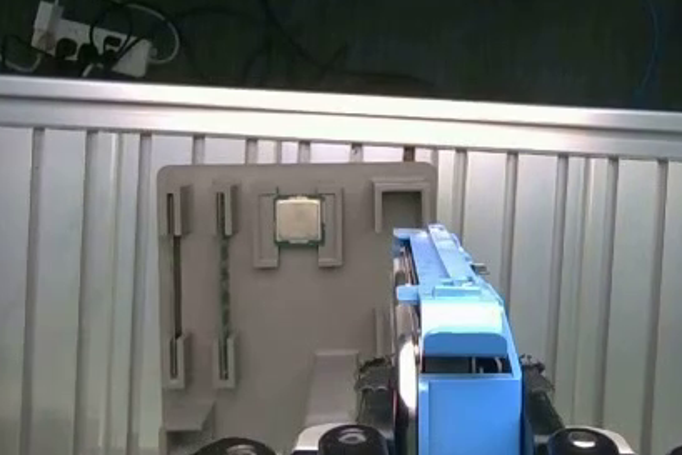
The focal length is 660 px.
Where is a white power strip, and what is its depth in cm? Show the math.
Location: (52, 27)
Endpoints: (35, 22), (147, 66)
Apparent size = √((147 − 35)² + (66 − 22)²) = 120 px
Real size ≈ 22.8 cm
Depth = focal length × real size ÷ apparent size = 660 × 22.8 ÷ 120 = 125.4 cm
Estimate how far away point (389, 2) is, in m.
1.311
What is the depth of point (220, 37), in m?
1.307
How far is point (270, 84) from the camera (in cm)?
131.3
